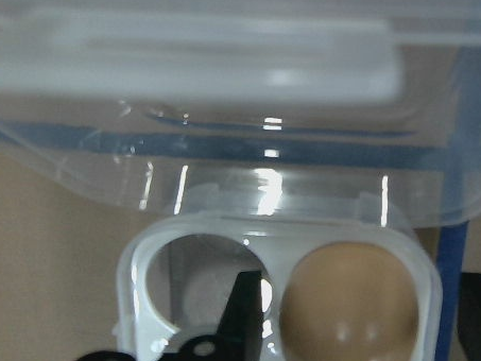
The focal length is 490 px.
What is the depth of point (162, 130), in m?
0.173
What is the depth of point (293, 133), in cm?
16.9
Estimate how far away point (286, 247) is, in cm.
14.2
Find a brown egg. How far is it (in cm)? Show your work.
Location: (349, 299)
Opposite edges: (280, 317), (417, 317)
Apparent size = 417 − 280 = 137 px
Physical size ≈ 3.8 cm
Distance = focal length × physical size ÷ apparent size = 490 × 3.8 ÷ 137 = 13.6 cm
